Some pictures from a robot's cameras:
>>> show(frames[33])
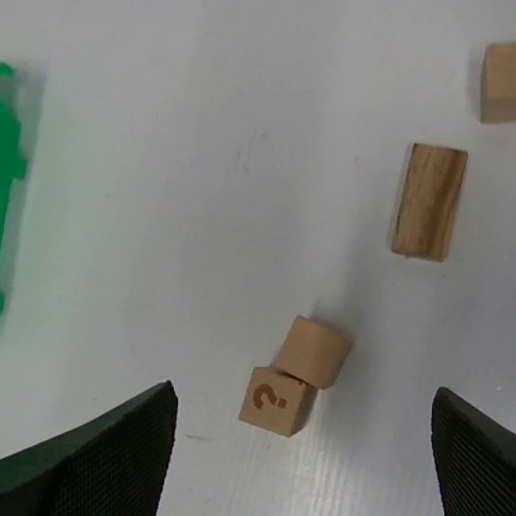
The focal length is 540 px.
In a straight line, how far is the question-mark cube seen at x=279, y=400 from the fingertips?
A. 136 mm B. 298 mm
A

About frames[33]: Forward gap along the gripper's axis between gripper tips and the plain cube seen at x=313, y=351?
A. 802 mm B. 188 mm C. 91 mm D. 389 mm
C

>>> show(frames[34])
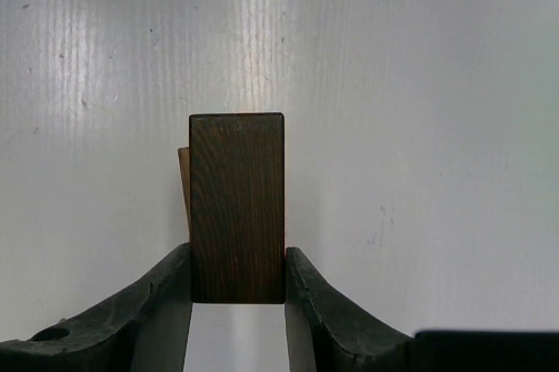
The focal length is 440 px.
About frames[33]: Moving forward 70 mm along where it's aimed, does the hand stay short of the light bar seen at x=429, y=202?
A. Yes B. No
A

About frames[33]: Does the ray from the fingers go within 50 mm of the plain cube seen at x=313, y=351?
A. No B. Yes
A

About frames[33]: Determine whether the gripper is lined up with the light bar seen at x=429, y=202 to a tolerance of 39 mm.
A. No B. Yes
A

